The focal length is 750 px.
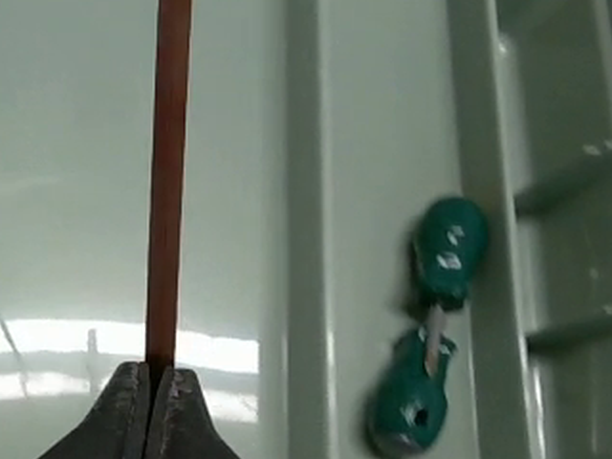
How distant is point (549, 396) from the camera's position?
543 millimetres

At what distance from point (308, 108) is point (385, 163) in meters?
0.104

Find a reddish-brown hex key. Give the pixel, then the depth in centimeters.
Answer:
[165, 140], 14.2 centimeters

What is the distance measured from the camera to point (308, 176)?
30.9 centimetres

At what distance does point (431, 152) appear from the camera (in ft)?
1.382

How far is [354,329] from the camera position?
1.228 ft

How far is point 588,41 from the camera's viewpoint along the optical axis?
0.561 m

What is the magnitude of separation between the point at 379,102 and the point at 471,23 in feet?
0.225

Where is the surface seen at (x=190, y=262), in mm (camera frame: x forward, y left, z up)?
(295, 46, -13)

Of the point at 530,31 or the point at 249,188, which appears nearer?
the point at 249,188

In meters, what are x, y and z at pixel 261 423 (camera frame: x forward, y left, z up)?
(0.281, 0.017, -0.074)

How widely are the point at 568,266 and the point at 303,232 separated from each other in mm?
304

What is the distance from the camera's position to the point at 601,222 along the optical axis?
20.71 inches

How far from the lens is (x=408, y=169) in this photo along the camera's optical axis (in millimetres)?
414

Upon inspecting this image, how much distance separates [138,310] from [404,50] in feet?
0.773

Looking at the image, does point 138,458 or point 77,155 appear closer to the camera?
point 138,458

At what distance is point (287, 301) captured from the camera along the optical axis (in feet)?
0.992

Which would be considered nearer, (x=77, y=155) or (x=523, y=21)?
(x=77, y=155)
